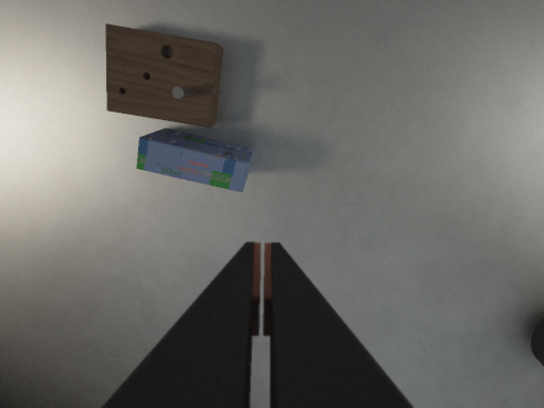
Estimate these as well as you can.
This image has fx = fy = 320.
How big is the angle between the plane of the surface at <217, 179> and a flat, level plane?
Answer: 0°.
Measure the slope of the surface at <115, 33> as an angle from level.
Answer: 0°.
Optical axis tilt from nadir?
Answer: 20°.
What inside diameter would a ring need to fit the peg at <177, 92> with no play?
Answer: 7 mm.
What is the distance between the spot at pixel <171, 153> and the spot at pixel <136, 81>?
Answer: 62 mm.
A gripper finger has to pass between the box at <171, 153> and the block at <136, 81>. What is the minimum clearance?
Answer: 10 mm.
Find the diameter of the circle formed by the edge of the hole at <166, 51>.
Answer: 9 mm.
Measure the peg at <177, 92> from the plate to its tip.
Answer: 29 mm.
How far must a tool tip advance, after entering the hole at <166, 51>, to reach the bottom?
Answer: 5 mm.
